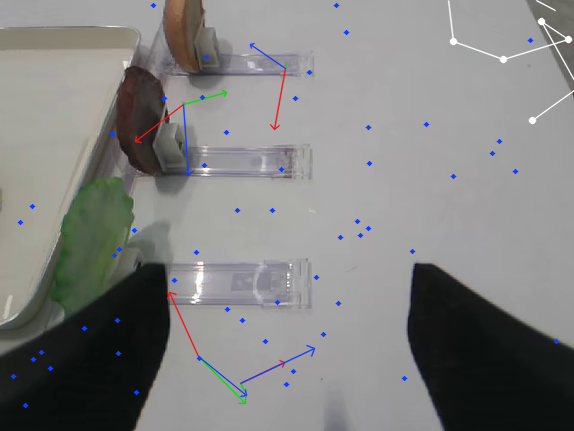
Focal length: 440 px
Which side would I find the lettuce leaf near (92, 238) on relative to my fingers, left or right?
left
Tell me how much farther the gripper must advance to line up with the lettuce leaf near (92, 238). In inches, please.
5.9 inches
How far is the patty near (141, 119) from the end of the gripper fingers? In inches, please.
10.9 inches
